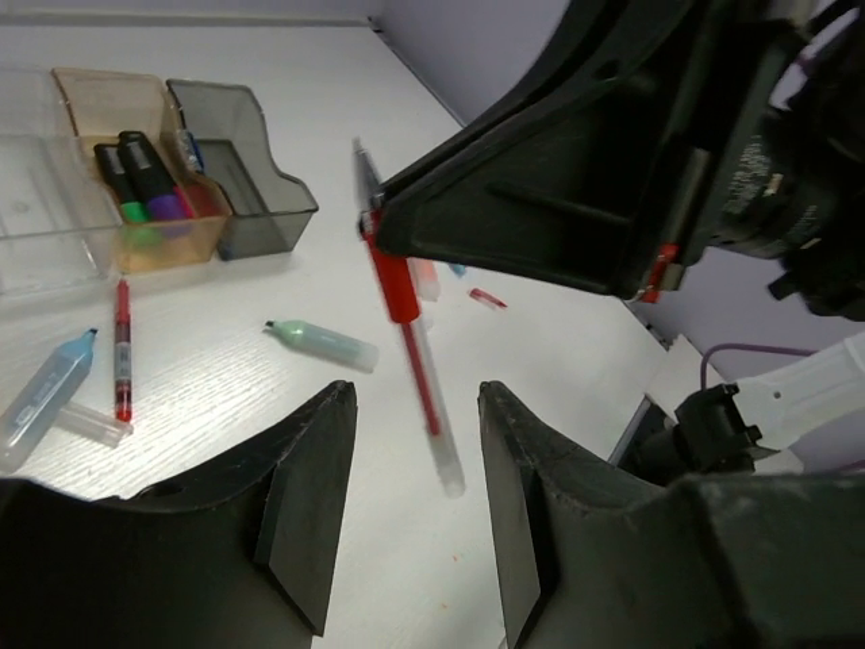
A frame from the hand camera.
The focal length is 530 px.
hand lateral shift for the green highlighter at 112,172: left: 264 mm
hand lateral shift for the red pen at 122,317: left: 225 mm
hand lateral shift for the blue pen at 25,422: left: 243 mm
